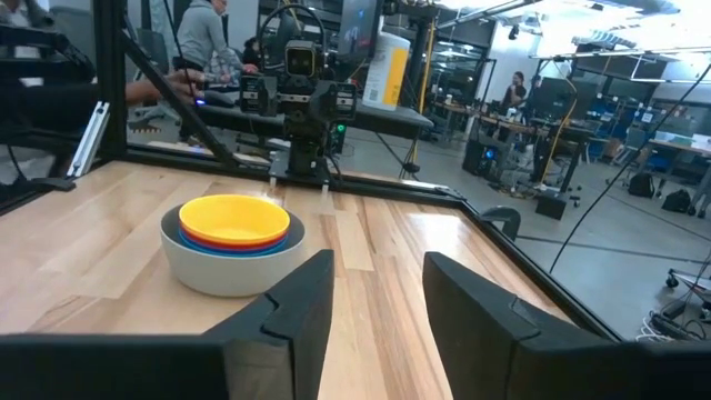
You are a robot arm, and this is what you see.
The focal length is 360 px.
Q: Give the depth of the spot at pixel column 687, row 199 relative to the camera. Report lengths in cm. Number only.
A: 481.3
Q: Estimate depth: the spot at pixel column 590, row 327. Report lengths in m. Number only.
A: 0.452
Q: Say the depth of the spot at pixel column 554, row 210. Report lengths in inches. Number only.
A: 155.7
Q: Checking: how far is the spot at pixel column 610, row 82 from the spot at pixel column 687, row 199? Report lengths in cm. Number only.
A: 188.2
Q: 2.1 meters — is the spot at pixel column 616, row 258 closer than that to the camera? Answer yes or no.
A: No.
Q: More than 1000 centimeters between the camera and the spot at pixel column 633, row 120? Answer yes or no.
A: No.
